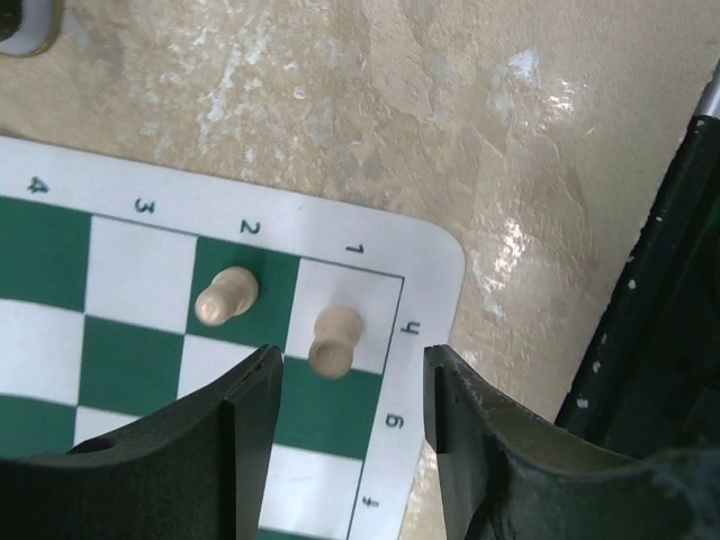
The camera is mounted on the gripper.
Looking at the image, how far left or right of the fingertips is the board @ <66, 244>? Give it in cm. Left: 10.4 cm.
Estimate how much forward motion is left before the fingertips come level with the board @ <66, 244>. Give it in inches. 1.6 in.
